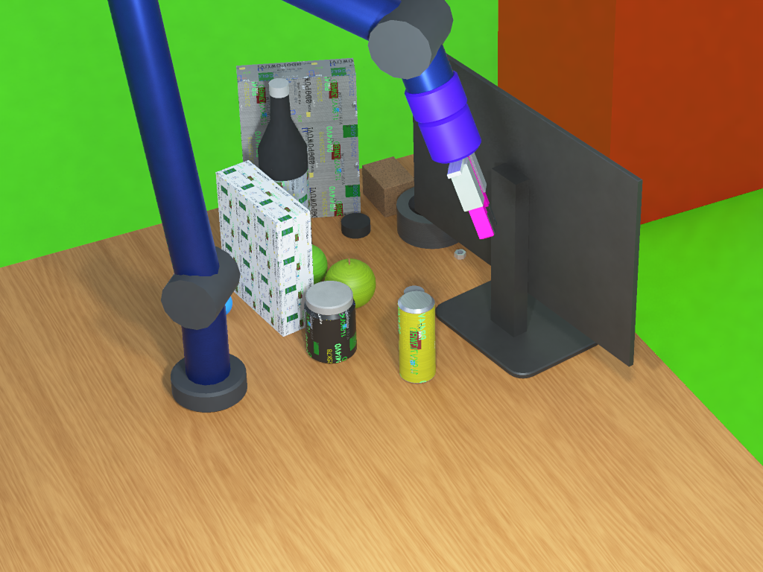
| the surface at column 212, row 176 to the can at column 416, row 337 straight line (m) | 2.01 |
| range to the box at column 385, row 184 (m) | 3.68 |
| the can at column 416, row 337 distance from viewpoint (m) | 3.29 |
| lens-to-cap at column 355, row 226 distance (m) | 3.65 |
| measured depth of the surface at column 479, row 334 (m) | 3.43 |
| greater camera distance (the surface at column 665, row 502, the surface at column 212, row 176) | surface at column 212, row 176 |
| camera-to-surface at column 283, row 59 distance (m) | 5.65 |
| the surface at column 383, row 290 depth (m) | 3.54 |
